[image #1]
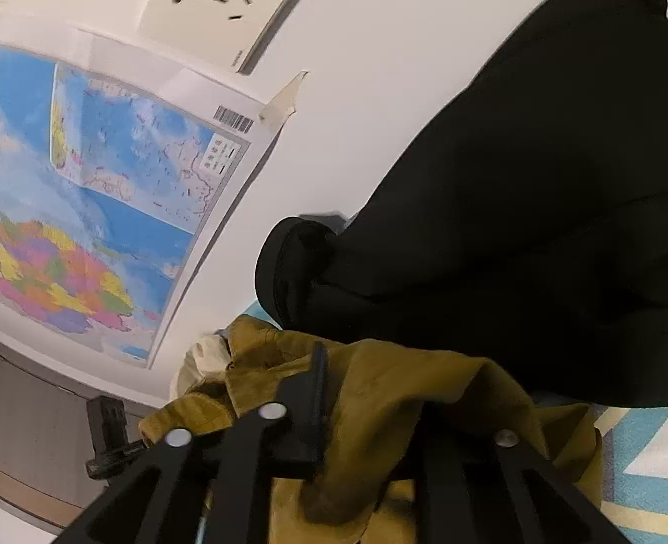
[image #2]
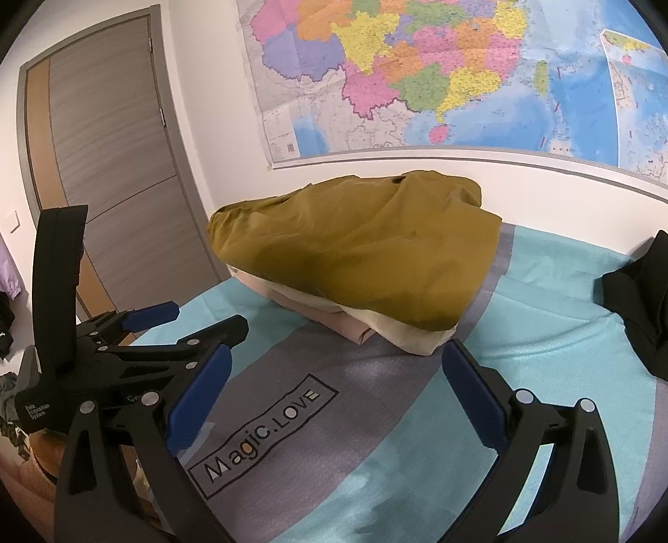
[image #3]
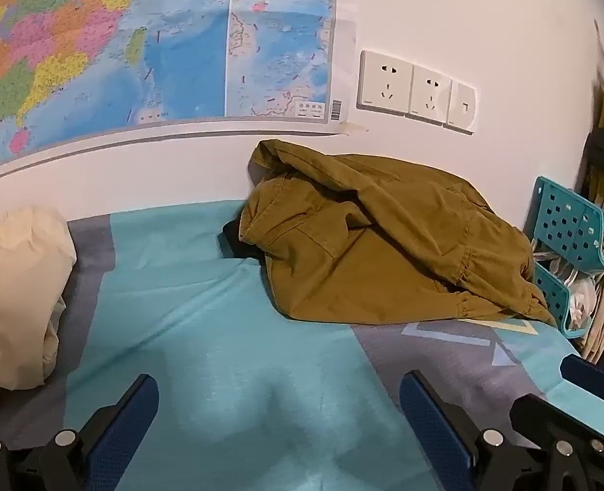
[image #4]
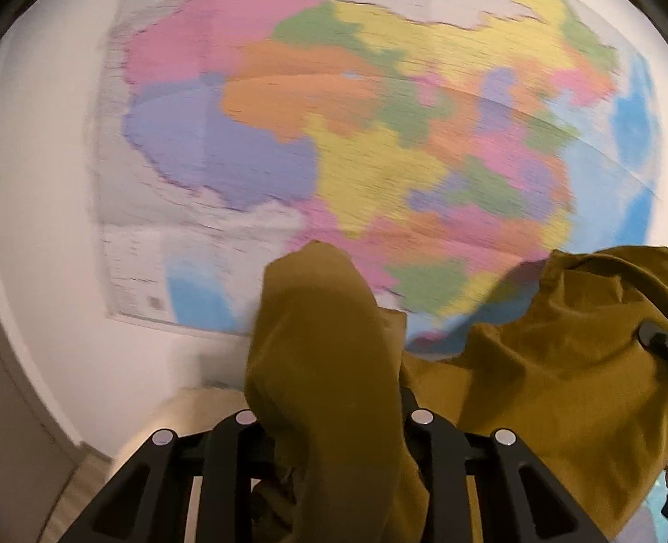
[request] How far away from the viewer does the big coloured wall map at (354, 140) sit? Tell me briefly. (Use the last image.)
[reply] 24.4 centimeters from the camera.
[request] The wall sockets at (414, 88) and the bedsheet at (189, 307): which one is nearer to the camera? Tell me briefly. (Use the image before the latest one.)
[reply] The bedsheet.
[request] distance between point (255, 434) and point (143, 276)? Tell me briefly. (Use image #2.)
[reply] Approximately 122.4 centimeters.
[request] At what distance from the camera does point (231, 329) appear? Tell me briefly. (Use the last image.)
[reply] Close to 35.1 centimeters.
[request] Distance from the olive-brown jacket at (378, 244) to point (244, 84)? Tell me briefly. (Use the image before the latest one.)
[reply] roughly 26.4 centimeters
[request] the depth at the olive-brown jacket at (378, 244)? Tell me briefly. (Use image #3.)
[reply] Roughly 33.6 centimeters from the viewpoint.
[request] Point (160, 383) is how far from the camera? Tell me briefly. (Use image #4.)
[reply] Maybe 40.8 centimeters.
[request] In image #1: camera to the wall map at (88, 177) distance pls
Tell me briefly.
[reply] Close to 23.2 centimeters.
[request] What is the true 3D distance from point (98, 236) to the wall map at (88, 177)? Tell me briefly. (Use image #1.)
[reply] About 10.0 centimeters.
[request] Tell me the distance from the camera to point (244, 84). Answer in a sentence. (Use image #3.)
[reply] It's roughly 34.6 centimeters from the lens.
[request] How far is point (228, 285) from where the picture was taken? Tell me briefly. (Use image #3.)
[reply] Estimated at 30.8 centimeters.
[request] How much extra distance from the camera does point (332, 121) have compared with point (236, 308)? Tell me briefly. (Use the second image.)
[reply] Something like 7.7 centimeters.
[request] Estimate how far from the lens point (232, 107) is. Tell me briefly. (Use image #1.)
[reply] 19.0 centimeters or so.
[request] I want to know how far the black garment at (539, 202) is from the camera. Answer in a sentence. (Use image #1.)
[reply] The depth is 12.3 centimeters.
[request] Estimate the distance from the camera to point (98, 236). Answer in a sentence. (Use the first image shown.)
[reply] I'd estimate 30.5 centimeters.
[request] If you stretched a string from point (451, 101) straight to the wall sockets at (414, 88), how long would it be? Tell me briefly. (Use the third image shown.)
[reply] 9.8 centimeters or so.
